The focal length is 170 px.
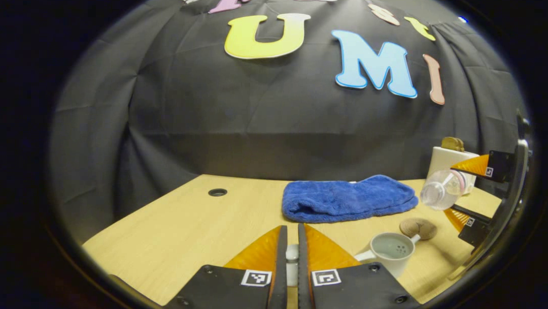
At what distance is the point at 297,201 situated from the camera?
0.337 meters

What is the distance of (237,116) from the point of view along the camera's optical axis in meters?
0.552

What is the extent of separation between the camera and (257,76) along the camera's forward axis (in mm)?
521

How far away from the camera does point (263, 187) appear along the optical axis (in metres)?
0.520

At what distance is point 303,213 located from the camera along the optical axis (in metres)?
0.327

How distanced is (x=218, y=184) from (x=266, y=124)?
28.9cm

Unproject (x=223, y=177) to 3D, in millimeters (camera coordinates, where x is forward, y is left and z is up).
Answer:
(614, 200, -100)

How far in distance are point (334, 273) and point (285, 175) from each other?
526 millimetres

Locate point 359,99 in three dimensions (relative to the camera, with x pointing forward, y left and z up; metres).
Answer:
(0.498, -0.304, 0.230)

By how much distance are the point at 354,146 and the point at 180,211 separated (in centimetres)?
58.7

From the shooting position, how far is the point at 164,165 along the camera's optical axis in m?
0.586

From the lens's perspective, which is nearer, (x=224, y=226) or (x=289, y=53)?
(x=224, y=226)

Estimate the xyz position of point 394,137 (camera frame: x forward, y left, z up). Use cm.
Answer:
(50.1, -46.4, 7.8)

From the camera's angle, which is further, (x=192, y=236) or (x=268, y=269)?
(x=192, y=236)

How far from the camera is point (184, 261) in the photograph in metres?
0.170

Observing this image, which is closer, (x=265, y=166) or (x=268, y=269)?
(x=268, y=269)

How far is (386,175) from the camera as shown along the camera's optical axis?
535 millimetres

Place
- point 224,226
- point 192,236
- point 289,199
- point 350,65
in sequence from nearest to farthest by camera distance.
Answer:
point 192,236 < point 224,226 < point 289,199 < point 350,65

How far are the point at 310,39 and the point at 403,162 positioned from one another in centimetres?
68.4

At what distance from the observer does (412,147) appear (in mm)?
494

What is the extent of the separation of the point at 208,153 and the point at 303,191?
1.300ft

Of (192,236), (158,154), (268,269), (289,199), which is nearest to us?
(268,269)

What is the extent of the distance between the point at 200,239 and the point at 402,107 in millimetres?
789
